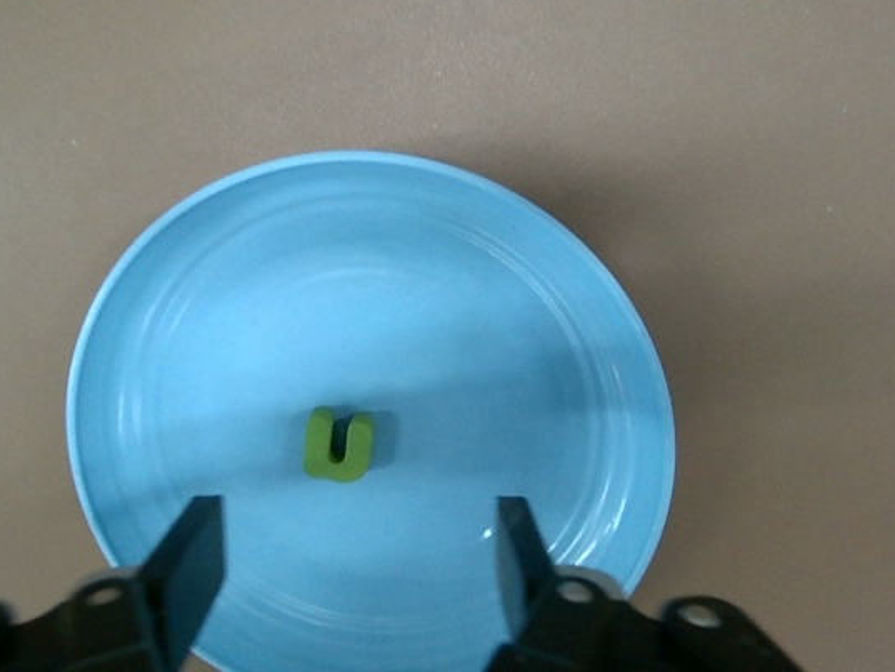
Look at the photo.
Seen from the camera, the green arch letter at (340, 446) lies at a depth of 22.7 centimetres.
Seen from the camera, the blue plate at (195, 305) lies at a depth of 21.9 centimetres.
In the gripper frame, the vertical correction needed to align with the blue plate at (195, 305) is 4.8 centimetres up.
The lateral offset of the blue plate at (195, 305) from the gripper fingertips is 5.9 centimetres left.
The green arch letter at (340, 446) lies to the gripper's left.
